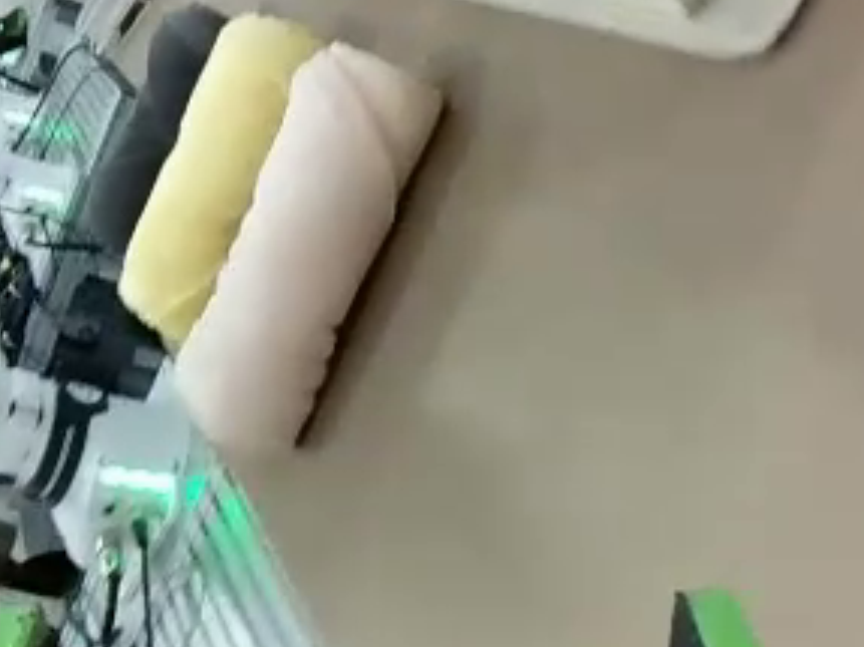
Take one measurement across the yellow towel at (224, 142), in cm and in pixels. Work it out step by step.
Physical size ≈ 21.1 cm
Edge pixels: (146, 320), (278, 20)
Apparent size = √((278 − 146)² + (320 − 20)²) = 328 px
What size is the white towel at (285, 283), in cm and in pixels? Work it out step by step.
Physical size ≈ 21.3 cm
Edge pixels: (217, 443), (381, 62)
Apparent size = √((381 − 217)² + (443 − 62)²) = 415 px
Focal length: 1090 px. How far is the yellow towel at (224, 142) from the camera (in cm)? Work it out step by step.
Depth = focal length × physical size ÷ apparent size = 1090 × 21.1 ÷ 328 = 70.1 cm
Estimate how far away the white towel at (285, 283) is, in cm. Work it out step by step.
Depth = focal length × physical size ÷ apparent size = 1090 × 21.3 ÷ 415 = 55.9 cm
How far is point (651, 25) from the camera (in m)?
0.405
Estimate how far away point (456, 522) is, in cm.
44.8
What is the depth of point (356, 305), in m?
0.579
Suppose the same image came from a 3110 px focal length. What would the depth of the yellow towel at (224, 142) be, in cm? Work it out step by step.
Depth = focal length × physical size ÷ apparent size = 3110 × 21.1 ÷ 328 = 200.1 cm
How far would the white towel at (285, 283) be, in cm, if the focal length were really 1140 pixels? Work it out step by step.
Depth = focal length × physical size ÷ apparent size = 1140 × 21.3 ÷ 415 = 58.5 cm
